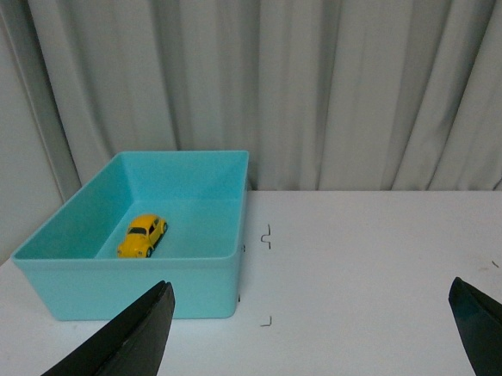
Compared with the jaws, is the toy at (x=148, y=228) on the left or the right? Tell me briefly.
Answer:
From what I can see, left.
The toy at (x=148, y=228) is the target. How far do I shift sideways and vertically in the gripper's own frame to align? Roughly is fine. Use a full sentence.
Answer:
It's 19 cm left and 20 cm down in the gripper's frame.
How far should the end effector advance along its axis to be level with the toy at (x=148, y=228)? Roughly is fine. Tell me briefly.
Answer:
34 cm or so.
